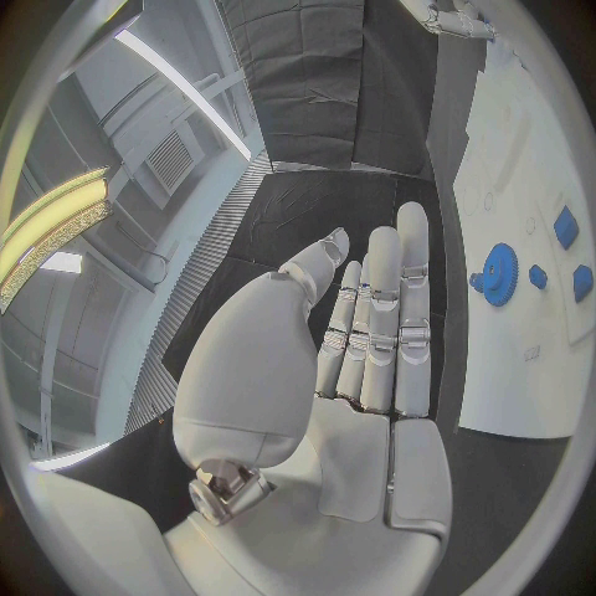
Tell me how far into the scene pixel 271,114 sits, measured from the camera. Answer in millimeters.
954 mm
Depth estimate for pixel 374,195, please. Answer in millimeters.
950 mm
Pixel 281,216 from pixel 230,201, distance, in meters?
0.756 m
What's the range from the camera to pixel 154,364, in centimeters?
114.8 cm
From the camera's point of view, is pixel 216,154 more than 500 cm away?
No
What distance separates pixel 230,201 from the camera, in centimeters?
153.0 cm
